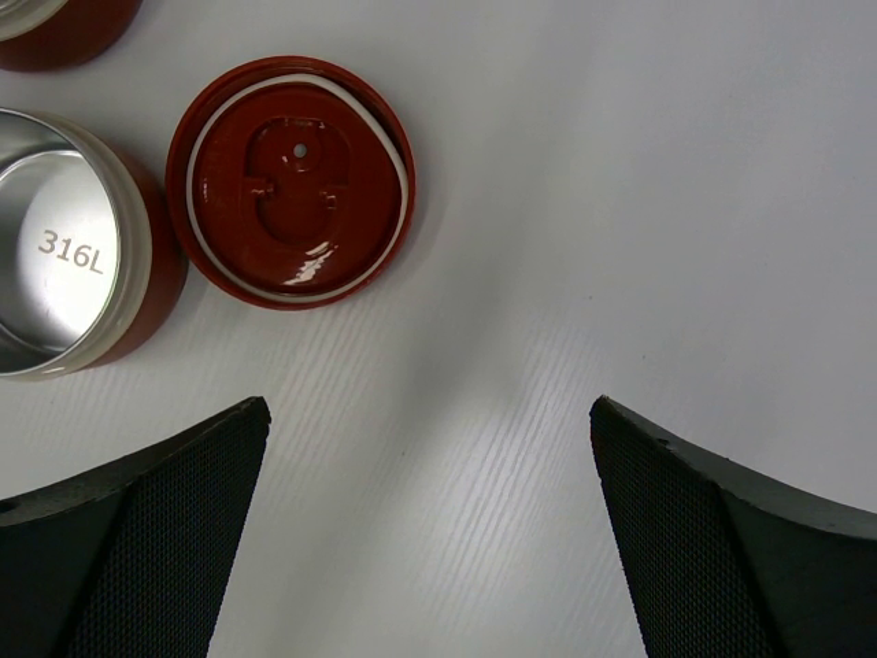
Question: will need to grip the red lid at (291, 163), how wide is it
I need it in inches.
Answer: 4.5 in

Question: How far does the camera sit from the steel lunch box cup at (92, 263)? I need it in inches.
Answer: 10.2 in

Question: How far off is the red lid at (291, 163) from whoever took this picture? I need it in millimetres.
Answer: 255 mm

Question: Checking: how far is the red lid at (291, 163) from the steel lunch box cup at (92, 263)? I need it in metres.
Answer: 0.110 m

